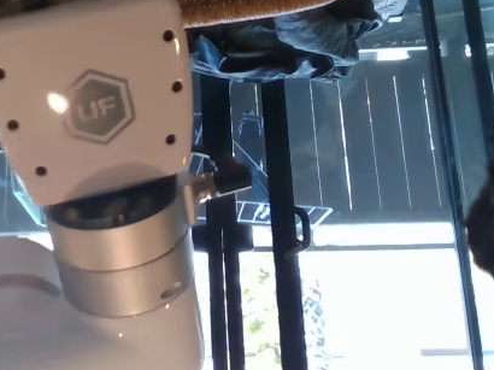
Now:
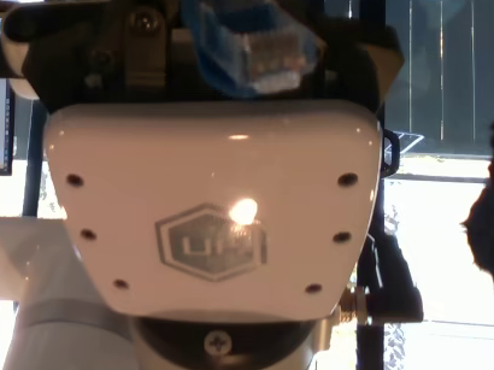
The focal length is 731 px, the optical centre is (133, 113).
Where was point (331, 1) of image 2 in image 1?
[235, 89]
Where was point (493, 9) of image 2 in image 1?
[385, 85]
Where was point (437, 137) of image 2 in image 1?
[347, 209]
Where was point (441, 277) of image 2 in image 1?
[362, 347]
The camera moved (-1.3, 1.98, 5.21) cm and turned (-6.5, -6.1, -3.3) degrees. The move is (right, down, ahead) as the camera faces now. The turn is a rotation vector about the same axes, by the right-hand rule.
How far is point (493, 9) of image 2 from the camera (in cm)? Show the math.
In image 1: (385, 85)
Lens distortion: small
Without the rotation = (385, 85) rotated by (6.5, 6.1, 3.3) degrees = (483, 16)
Disparity in x = 483 - 493 = -10 px
Pixels from centre = 483 - 133 = 350 px
Depth = (focal length × move right - pixels from centre × move ahead) / disparity = (731 × (-1.3) - 350 × 5.21) / (-10) = (-950.3 - 1823.5) / (-10) = -2773.8 / (-10) = 277.4 cm
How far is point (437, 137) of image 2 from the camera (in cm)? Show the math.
In image 1: (347, 209)
Lens distortion: small
Without the rotation = (347, 209) rotated by (6.5, 6.1, 3.3) degrees = (428, 142)
Disparity in x = 428 - 437 = -9 px, too small to triangulate
Depth ≈ 280.8 cm
